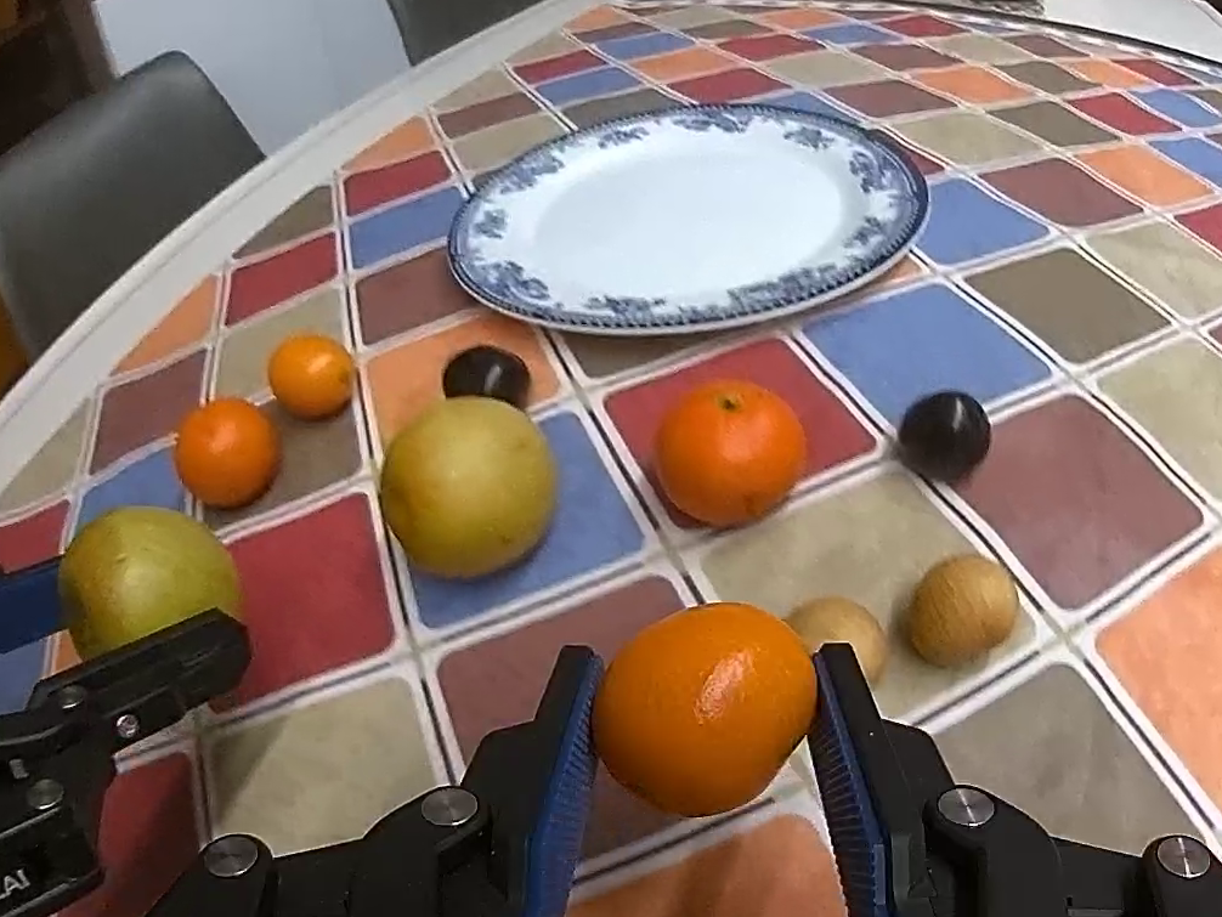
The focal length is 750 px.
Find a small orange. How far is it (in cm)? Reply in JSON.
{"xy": [703, 705], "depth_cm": 9.9}
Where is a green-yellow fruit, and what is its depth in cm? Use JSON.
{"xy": [467, 491], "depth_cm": 17.7}
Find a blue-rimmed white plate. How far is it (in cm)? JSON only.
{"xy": [703, 218], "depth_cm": 32.7}
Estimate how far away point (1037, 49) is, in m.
0.522
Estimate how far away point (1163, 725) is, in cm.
15.4
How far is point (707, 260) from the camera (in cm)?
30.1
